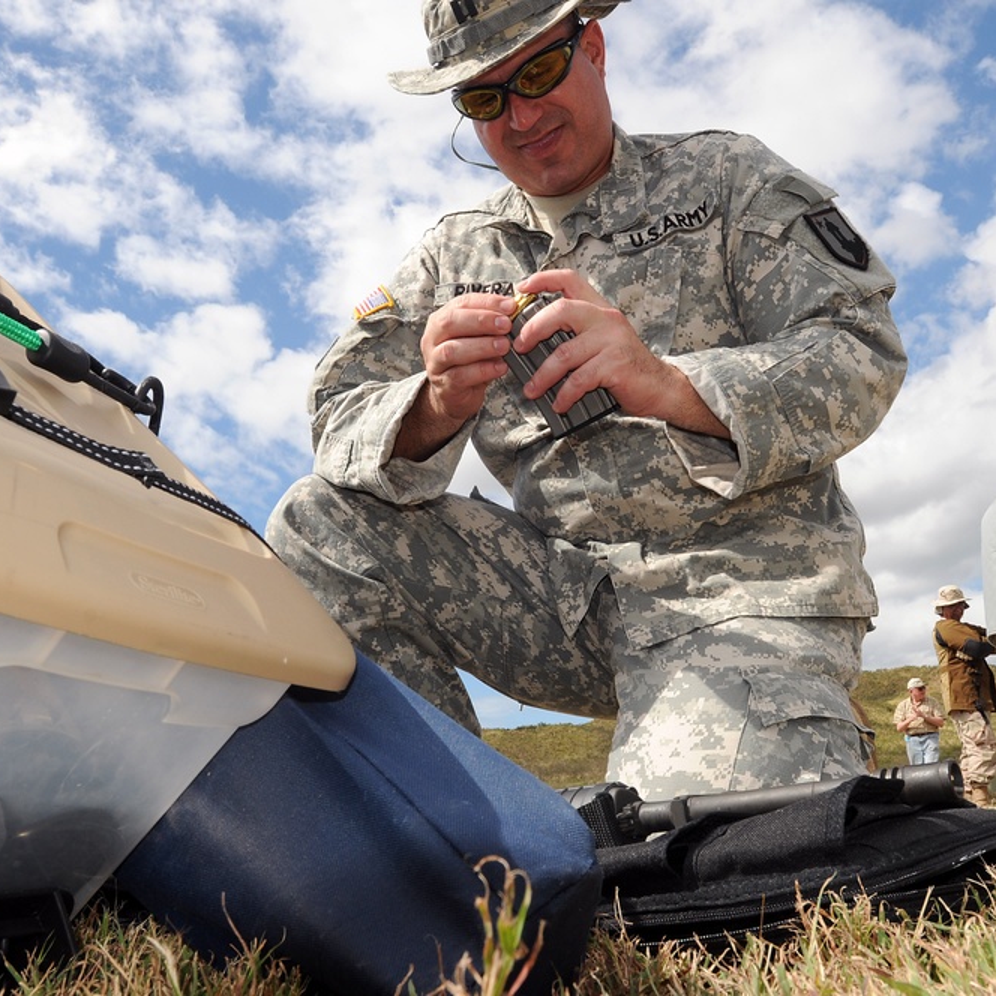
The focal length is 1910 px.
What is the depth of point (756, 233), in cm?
193.5
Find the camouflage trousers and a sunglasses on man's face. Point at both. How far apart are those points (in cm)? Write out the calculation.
Camouflage trousers: pixel (590, 669), depth ≈ 195.4 cm
Sunglasses on man's face: pixel (519, 81), depth ≈ 191.5 cm
Gap in the image plane ≈ 59.8 cm
Depth gap = 195.4 - 191.5 = 3.9 cm
Total distance = √(gap in the image plane² + depth gap²) = √(59.8² + 3.9²) = 59.9 cm
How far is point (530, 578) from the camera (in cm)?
192.6
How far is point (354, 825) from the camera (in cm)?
124.8
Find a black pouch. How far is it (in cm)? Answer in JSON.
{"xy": [815, 866], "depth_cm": 137.7}
